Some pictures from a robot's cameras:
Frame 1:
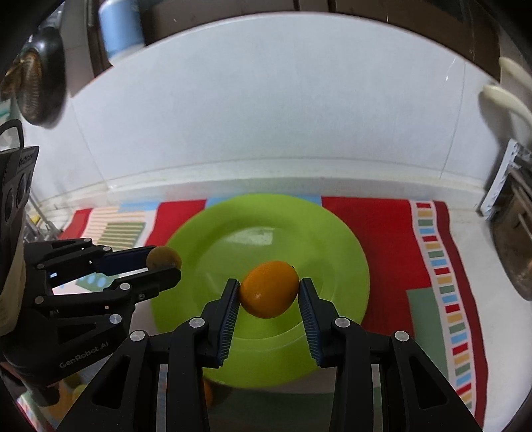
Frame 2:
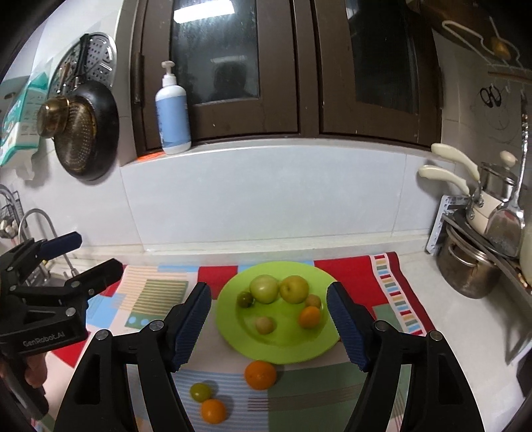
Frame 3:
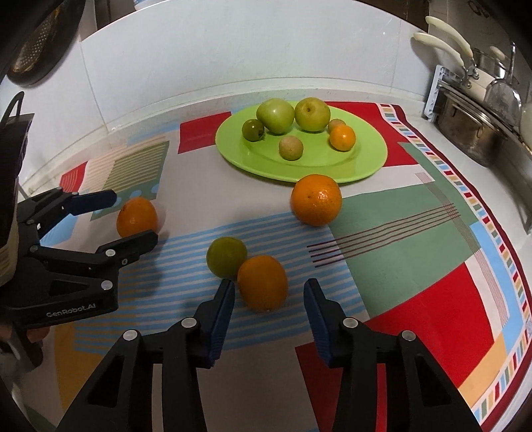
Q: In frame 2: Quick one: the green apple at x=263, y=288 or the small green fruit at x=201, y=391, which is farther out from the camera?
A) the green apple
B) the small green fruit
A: A)
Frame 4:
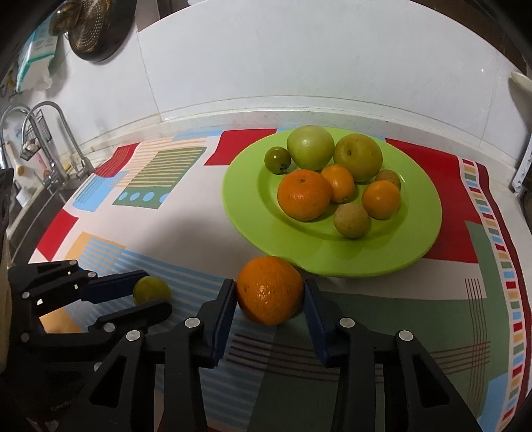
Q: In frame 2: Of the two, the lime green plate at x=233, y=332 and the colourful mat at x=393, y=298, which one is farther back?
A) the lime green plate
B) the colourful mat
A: B)
